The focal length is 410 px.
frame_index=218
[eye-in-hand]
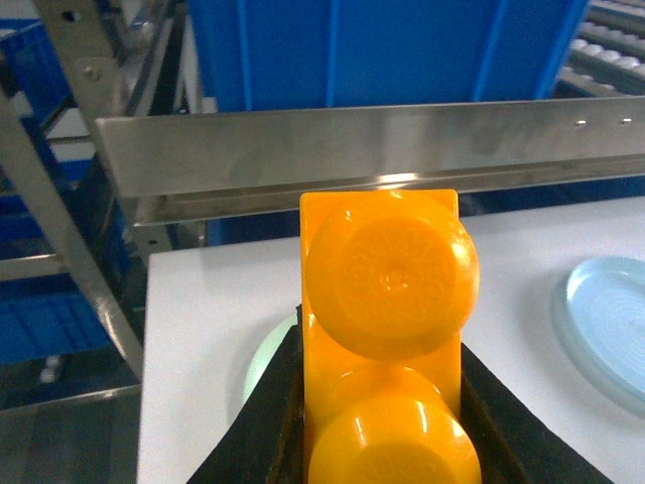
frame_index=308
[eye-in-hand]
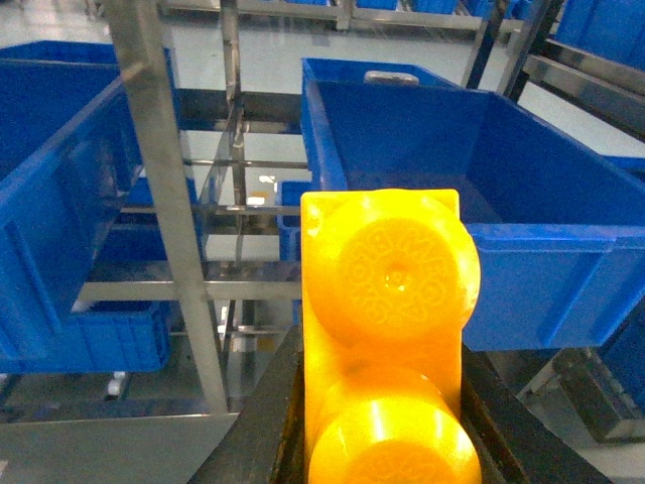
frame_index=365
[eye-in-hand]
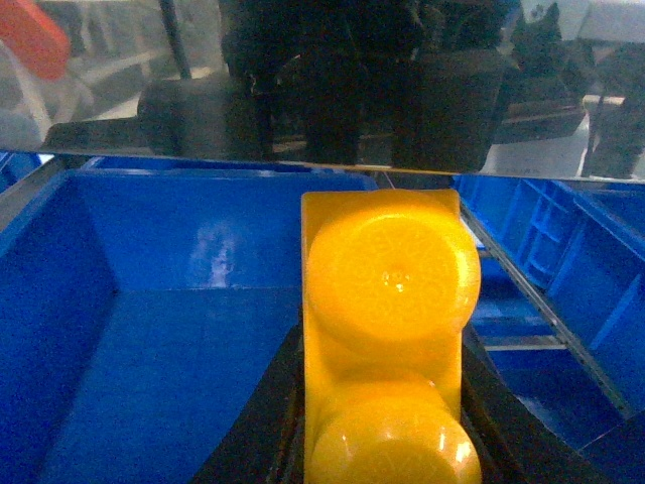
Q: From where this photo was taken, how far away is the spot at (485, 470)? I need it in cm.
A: 6.8 cm.
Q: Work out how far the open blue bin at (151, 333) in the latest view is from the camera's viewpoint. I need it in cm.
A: 48.9 cm.
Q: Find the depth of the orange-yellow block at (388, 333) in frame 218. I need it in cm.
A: 6.5 cm.
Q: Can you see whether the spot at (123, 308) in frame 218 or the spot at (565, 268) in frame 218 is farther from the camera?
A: The spot at (123, 308) in frame 218.
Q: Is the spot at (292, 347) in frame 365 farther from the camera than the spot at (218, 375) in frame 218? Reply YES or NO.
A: NO.
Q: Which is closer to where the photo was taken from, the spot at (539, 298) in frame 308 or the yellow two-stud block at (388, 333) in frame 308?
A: The yellow two-stud block at (388, 333) in frame 308.
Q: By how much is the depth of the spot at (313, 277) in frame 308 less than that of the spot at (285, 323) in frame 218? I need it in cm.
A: 30.5 cm.
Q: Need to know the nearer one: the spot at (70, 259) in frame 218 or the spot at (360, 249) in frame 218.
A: The spot at (360, 249) in frame 218.
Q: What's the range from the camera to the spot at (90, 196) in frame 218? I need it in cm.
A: 54.2 cm.
